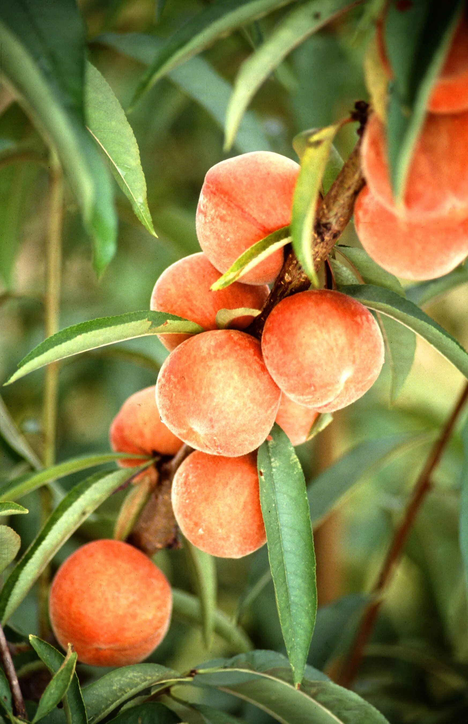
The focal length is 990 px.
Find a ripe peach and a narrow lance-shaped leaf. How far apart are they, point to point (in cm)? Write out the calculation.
Ripe peach: pixel (245, 208), depth ≈ 50.1 cm
Narrow lance-shaped leaf: pixel (288, 546), depth ≈ 51.4 cm
Difference in the image plane ≈ 17.4 cm
Depth difference = 51.4 - 50.1 = 1.3 cm
Distance = √(difference in the image plane² + depth difference²) = √(17.4² + 1.3²) = 17.4 cm
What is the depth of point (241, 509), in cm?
53.3
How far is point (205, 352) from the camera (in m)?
0.506
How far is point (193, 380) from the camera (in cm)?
50.3
